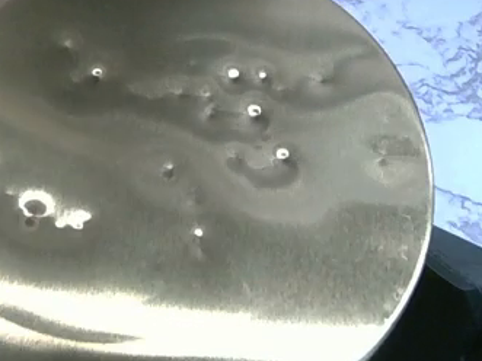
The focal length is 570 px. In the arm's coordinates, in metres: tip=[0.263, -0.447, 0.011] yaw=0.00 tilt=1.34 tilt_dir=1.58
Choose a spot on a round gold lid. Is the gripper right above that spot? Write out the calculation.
Round gold lid: at (166, 169)
Going straight down, the gripper lands at: (171, 191)
Gap right in the image ≈ 0.004 m
Gap up in the image ≈ -0.020 m, after correcting for the viewing angle (in raw pixels, the point is above the landing spot)
Image right, in the arm's axes = (cos(yaw), sin(yaw)) = (cos(0.00), sin(0.00)) = (1.000, 0.000)
Image up, in the arm's axes = (-sin(yaw), cos(yaw)) = (0.000, 1.000)
Move = gap right * image right + gap up * image up = 0.004 * (1.000, 0.000) + (-0.020) * (0.000, 1.000) = (0.004, -0.020) m
New position = tip + move = (0.263, -0.447) + (0.004, -0.020) = (0.267, -0.467) m
Length of the move = sqrt(0.004^2 + (-0.020)^2) = 0.02040 m
Lined up (within 0.02 m)? 0.02040 >= 0.02, so no
